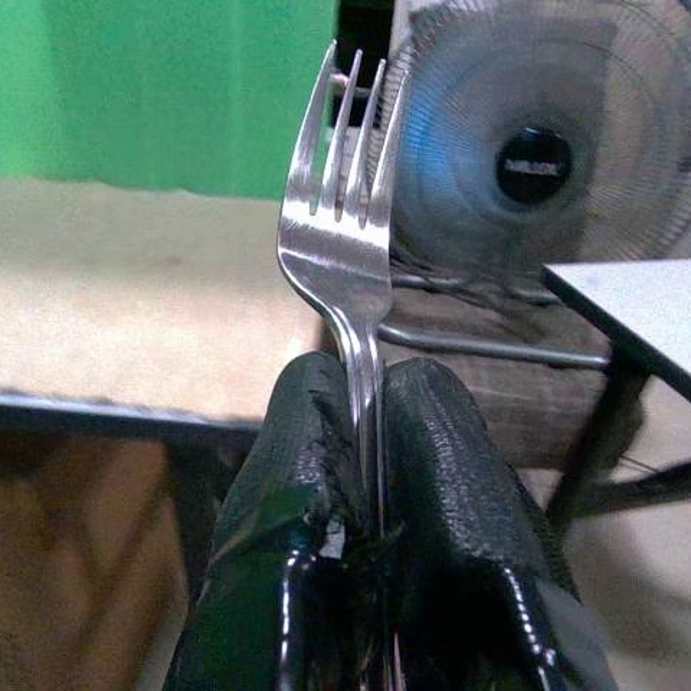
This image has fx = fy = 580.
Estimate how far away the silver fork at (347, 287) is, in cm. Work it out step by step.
Physical span ≈ 2.1 cm
Opposite edges: (293, 285), (391, 289)
Span in the image = √((391 − 293)² + (289 − 285)²) = 98 px
Distance from the camera = focal length × physical span ÷ span in the image = 580 × 2.1 ÷ 98 = 12.4 cm
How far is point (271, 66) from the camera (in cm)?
50.5
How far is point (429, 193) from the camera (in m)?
0.82
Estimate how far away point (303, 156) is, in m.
0.14
